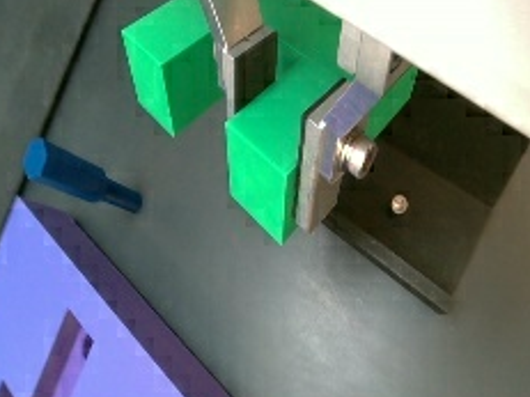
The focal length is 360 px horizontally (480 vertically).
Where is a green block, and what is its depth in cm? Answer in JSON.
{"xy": [173, 67], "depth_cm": 16.5}
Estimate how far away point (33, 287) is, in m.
0.292
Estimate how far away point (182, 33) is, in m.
0.171
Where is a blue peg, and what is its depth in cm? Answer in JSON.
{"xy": [44, 164], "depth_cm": 23.6}
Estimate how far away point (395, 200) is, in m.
0.234
